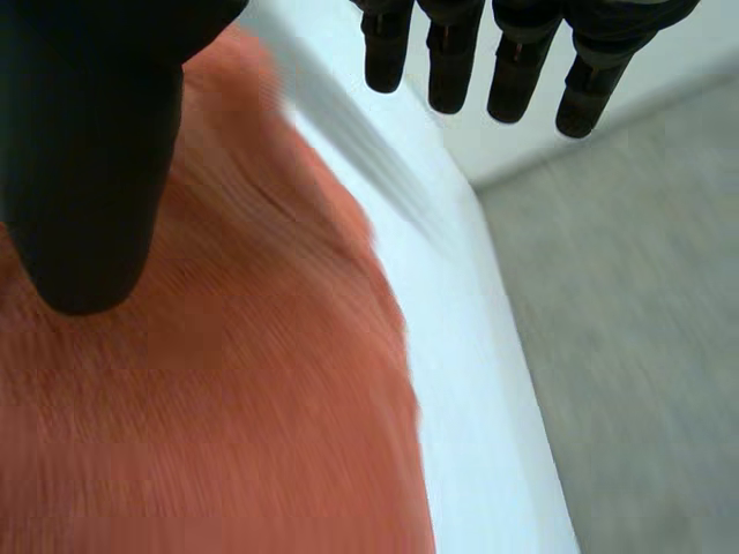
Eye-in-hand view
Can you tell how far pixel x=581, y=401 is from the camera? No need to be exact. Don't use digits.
Sixty-one centimetres.
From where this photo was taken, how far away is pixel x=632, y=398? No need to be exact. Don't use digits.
Fifty-eight centimetres.
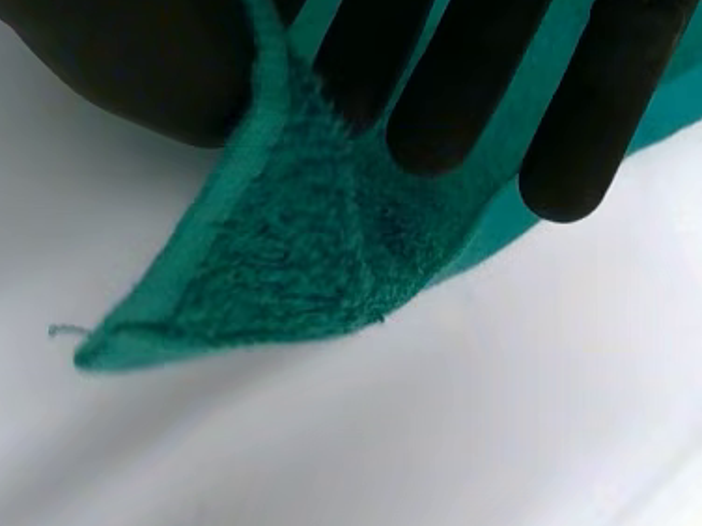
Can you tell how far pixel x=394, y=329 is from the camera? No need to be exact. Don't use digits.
Twenty centimetres.
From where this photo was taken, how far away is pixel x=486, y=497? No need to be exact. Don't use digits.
Twenty-two centimetres.
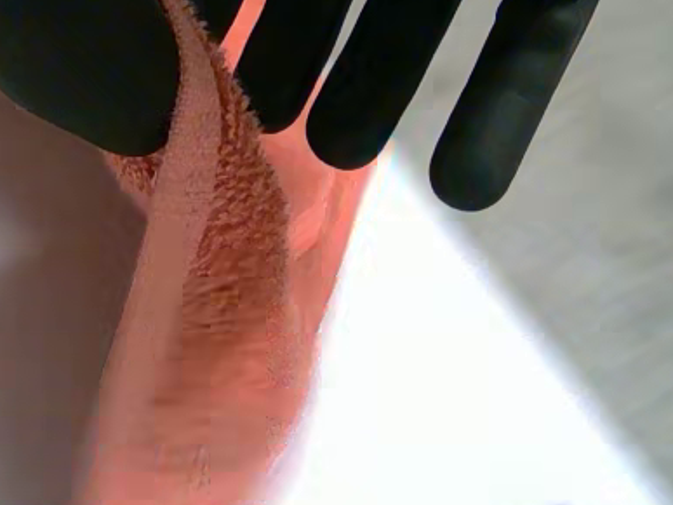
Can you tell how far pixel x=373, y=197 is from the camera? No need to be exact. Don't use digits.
Fifty-three centimetres.
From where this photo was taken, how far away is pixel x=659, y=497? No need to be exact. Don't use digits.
Sixty-two centimetres.
